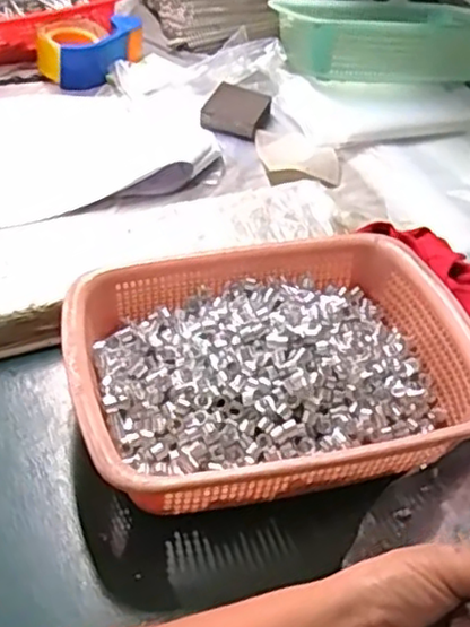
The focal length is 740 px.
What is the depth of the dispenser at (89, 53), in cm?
96.8
